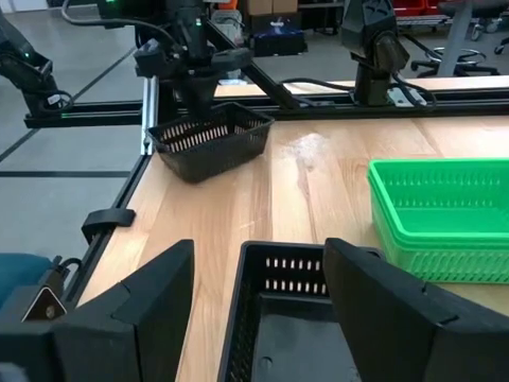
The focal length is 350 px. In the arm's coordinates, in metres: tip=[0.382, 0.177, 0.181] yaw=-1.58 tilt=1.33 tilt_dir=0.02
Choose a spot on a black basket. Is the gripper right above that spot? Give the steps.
Black basket: pixel (204, 148)
Going straight down, the gripper lands: below the image
Gap right in the image ≈ -0.051 m
Gap up in the image ≈ 0.306 m
Image right, in the arm's axes = (cos(yaw), sin(yaw)) = (cos(-1.58), sin(-1.58)) = (-0.009, -1.000)
Image up, in the arm's axes = (-sin(yaw), cos(yaw)) = (1.000, -0.009)
Move = gap right · image right + gap up · image up = -0.051 · (-0.009, -1.000) + 0.306 · (1.000, -0.009) = (0.306, 0.048) m
Target = tip + move = (0.382, 0.177) + (0.306, 0.048) = (0.688, 0.225) m
Length of the move = √(0.306² + 0.048²) = 0.310 m
Lined up (within 0.02 m)? 0.310 ≥ 0.02, so no
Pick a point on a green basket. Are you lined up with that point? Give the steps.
Green basket: pixel (468, 212)
Going straight down, the gripper lands: below the image
Gap right in the image ≈ 0.224 m
Gap up in the image ≈ 0.206 m
Image right, in the arm's axes = (cos(yaw), sin(yaw)) = (cos(-1.58), sin(-1.58)) = (-0.009, -1.000)
Image up, in the arm's axes = (-sin(yaw), cos(yaw)) = (1.000, -0.009)
Move = gap right · image right + gap up · image up = 0.224 · (-0.009, -1.000) + 0.206 · (1.000, -0.009) = (0.204, -0.226) m
Target = tip + move = (0.382, 0.177) + (0.204, -0.226) = (0.586, -0.049) m
Length of the move = √(0.204² + (-0.226)²) = 0.304 m
Lined up (within 0.02 m)? 0.304 ≥ 0.02, so no
